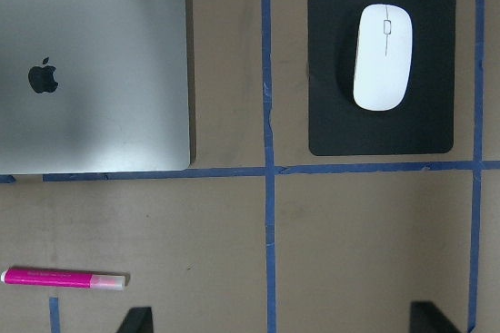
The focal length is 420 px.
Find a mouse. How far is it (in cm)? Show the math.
Pixel: (385, 30)
Endpoints: (378, 111), (388, 4)
Apparent span = sqrt((388 - 378)^2 + (111 - 4)^2) = 107 px
True span: about 11.2 cm
Distance from the camera = focal length * true span / apparent span = 420 * 11.2 / 107 = 44.0 cm
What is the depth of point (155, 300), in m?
0.484
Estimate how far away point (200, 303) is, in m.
0.487
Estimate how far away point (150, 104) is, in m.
0.457
